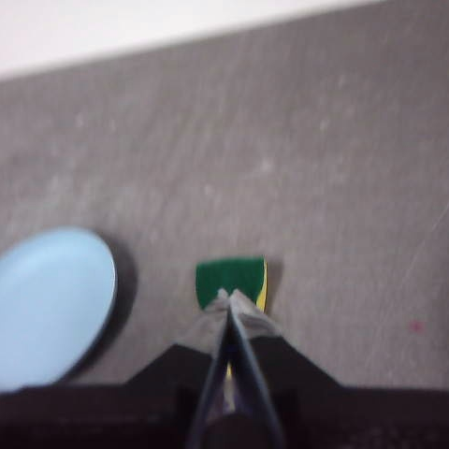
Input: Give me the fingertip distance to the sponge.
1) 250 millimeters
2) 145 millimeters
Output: 1
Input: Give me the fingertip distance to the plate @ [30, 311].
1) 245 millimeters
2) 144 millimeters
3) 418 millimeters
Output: 3
